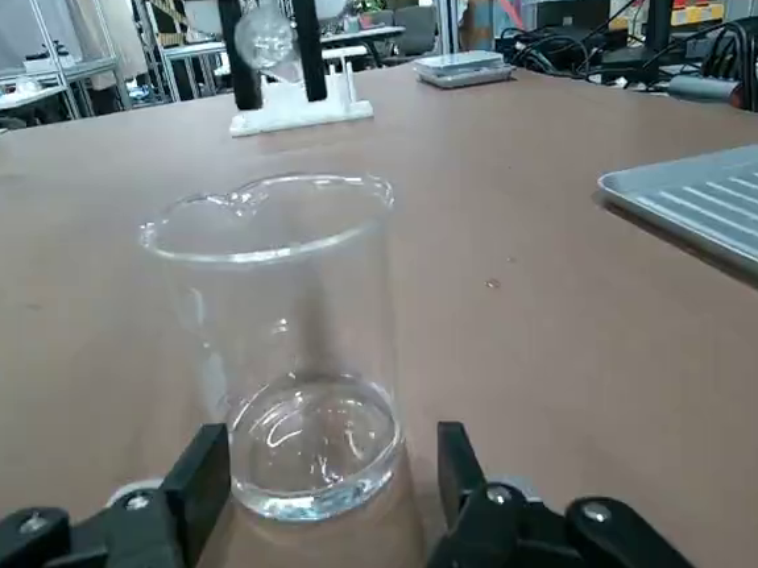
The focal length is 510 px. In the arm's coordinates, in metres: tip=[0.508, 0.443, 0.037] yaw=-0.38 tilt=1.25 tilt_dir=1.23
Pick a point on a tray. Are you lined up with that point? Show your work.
Tray: at (720, 200)
Spot straight below the gripper: (349, 497)
Gap right in the picture ≈ 0.247 m
Gap up in the picture ≈ 0.209 m
Picture right, in the arm's axes = (cos(yaw), sin(yaw)) = (cos(-0.38), sin(-0.38)) = (0.929, -0.371)
Picture up, in the arm's axes = (-sin(yaw), cos(yaw)) = (0.371, 0.929)
Move = gap right × picture right + gap up × picture up = 0.247 × (0.929, -0.371) + 0.209 × (0.371, 0.929) = (0.307, 0.103) m
New position = tip + move = (0.508, 0.443) + (0.307, 0.103) = (0.815, 0.546) m
Distance to move = √(0.307² + 0.103²) = 0.324 m
Lined up (within 0.02 m)? 0.324 ≥ 0.02, so no
